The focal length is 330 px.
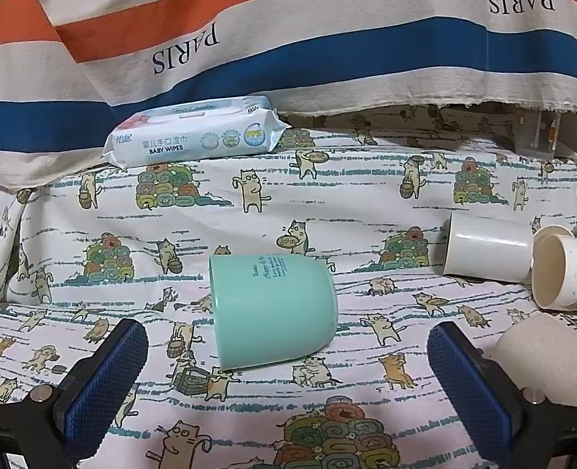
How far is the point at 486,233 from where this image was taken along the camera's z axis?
1.138 ft

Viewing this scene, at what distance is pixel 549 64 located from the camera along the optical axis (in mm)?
308

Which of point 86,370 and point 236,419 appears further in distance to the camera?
point 236,419

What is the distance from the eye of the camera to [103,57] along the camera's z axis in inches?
13.74

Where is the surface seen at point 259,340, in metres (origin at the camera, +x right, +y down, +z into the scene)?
(-0.020, 0.074, 0.225)

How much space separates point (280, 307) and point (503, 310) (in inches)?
10.05

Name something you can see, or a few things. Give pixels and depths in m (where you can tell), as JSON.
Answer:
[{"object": "brown cup", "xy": [564, 364]}, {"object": "mint green cup", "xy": [273, 310], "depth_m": 0.225}, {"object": "pink-and-white cup", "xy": [574, 275]}, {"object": "white cup", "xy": [486, 245], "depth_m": 0.344}, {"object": "cat-print cloth", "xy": [232, 460], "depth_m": 0.169}]

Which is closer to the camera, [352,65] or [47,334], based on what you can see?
[47,334]

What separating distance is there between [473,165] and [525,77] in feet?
0.570

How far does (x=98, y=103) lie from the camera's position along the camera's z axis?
372 mm

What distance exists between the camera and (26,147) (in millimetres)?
309

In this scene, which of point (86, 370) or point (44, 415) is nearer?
point (44, 415)

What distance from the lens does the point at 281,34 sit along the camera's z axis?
14.79 inches

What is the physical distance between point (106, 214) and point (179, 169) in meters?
0.107

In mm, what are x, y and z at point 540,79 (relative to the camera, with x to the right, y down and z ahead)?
(358, -215, 332)

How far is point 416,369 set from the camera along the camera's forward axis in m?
0.240

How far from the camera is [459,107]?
0.534m

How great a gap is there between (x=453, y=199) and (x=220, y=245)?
305 millimetres
